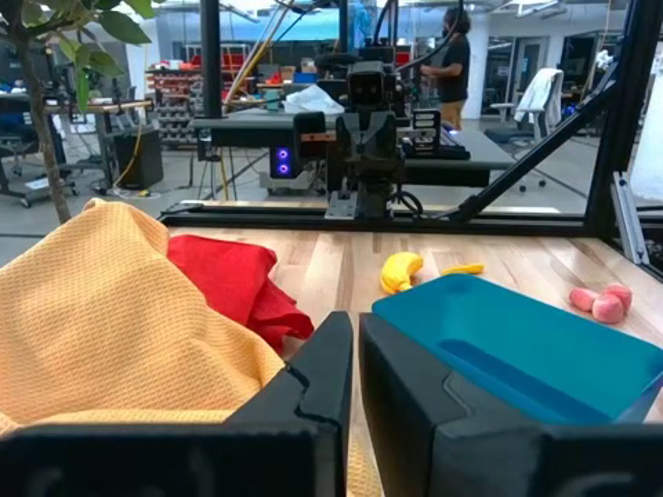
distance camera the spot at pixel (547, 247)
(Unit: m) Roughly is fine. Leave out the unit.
0.72

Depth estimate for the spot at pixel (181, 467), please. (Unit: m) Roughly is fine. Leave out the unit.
0.04

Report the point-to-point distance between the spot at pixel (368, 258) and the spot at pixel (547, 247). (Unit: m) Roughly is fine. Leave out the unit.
0.29

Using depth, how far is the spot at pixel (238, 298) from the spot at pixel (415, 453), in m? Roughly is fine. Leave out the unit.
0.32

